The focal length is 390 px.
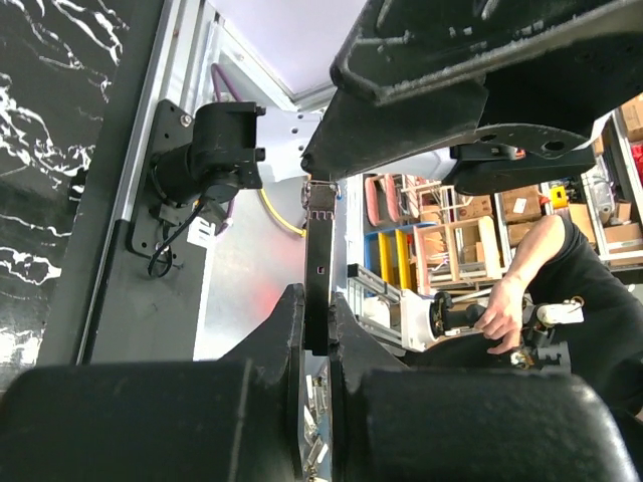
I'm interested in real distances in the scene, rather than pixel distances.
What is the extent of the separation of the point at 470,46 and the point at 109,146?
0.422m

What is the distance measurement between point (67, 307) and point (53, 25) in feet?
0.909

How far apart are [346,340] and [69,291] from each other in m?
0.359

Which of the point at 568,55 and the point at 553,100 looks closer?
the point at 568,55

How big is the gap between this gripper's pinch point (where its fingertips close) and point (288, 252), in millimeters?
520

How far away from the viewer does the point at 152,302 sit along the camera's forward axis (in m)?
0.424

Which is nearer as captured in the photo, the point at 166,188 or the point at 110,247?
the point at 110,247

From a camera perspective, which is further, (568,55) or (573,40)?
(568,55)

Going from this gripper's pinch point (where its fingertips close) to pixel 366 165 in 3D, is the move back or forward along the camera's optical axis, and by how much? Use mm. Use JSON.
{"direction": "back", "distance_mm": 21}

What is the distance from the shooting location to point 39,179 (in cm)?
34.8

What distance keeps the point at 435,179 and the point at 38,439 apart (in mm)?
405

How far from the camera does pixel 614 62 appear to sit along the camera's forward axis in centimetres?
12.4

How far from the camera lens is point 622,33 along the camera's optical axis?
0.107 metres

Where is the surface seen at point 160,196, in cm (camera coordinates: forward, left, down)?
(44.4, 18.5, -5.5)

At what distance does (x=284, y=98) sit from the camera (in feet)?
2.415

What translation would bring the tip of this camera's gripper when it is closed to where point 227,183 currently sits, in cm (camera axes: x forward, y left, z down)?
(23.1, 9.1, -7.9)

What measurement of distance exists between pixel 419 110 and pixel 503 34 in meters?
0.029

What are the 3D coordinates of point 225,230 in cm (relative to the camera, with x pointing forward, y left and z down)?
(54.3, 13.5, -2.0)

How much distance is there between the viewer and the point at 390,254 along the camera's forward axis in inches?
115.78

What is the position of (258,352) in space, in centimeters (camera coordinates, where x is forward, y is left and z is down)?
(8.1, 1.3, 2.2)

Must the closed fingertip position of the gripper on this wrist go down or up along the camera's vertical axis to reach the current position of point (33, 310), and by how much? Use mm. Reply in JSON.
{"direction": "down", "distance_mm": 37}

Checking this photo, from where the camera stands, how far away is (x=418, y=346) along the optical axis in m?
1.008

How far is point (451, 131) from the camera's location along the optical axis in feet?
0.397

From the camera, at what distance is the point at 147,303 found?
1.375 ft

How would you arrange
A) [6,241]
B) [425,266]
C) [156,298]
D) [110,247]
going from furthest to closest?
[425,266]
[156,298]
[110,247]
[6,241]

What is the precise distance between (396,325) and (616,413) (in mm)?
1023

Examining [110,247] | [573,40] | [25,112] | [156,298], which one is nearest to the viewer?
[573,40]
